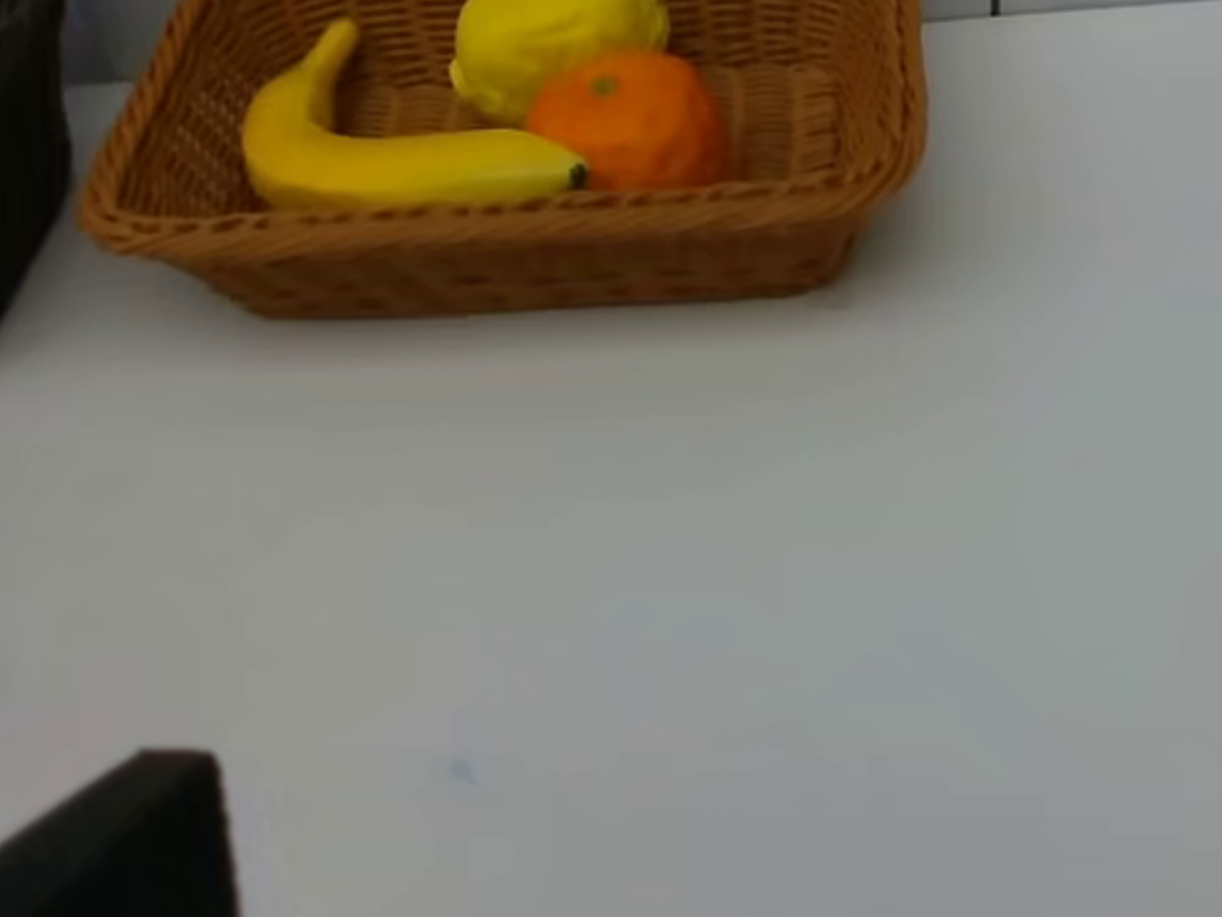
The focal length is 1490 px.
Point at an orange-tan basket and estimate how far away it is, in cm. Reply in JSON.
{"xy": [517, 269], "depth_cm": 53.7}
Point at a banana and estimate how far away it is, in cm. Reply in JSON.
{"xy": [393, 165], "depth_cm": 54.0}
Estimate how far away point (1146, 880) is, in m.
0.39
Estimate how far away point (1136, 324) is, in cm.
53.5
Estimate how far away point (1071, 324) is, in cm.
53.8
